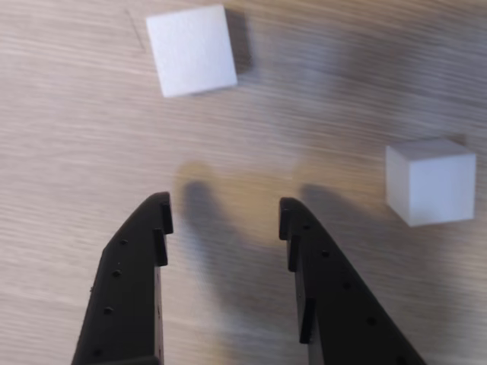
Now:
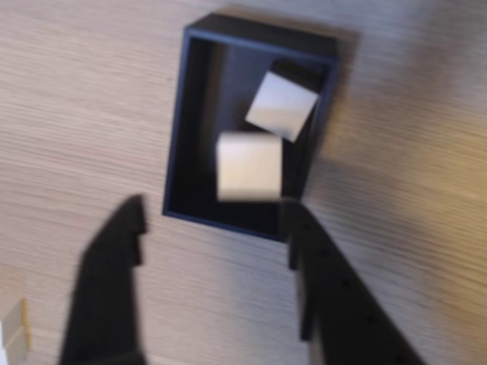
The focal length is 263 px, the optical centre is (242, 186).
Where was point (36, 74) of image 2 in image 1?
out of view
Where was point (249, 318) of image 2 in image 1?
out of view
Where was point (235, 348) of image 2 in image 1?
out of view
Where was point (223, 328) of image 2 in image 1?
out of view
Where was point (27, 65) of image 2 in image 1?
out of view
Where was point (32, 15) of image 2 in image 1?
out of view
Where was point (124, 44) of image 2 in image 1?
out of view
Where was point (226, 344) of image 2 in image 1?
out of view
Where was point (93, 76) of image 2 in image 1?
out of view
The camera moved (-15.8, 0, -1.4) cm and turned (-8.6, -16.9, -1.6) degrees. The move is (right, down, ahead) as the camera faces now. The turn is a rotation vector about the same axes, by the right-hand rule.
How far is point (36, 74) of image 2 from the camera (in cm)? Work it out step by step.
In image 1: out of view, so can't triangulate
Depth by eye ≈ 18.0 cm
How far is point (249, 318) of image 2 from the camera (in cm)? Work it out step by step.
In image 1: out of view, so can't triangulate
Depth by eye ≈ 21.1 cm
